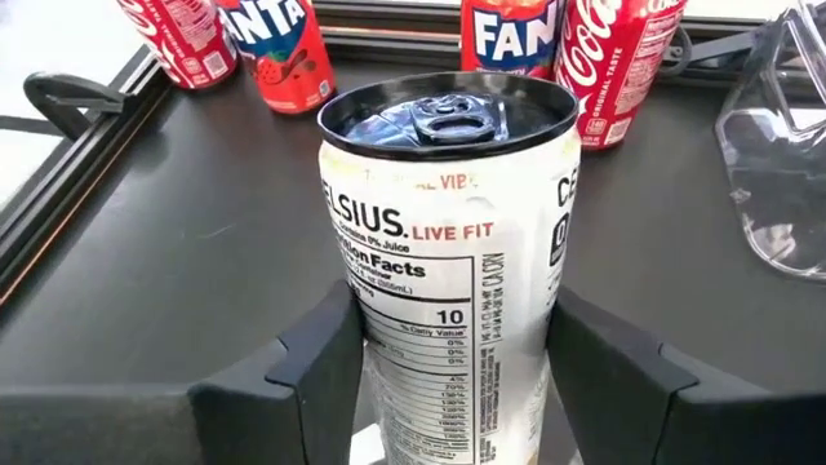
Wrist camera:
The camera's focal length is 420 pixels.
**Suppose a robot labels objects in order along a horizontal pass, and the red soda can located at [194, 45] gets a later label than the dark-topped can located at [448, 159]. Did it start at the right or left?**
right

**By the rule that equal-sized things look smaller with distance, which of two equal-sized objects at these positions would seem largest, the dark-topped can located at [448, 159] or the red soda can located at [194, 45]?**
the dark-topped can

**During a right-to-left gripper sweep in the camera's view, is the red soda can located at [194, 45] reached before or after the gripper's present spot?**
after

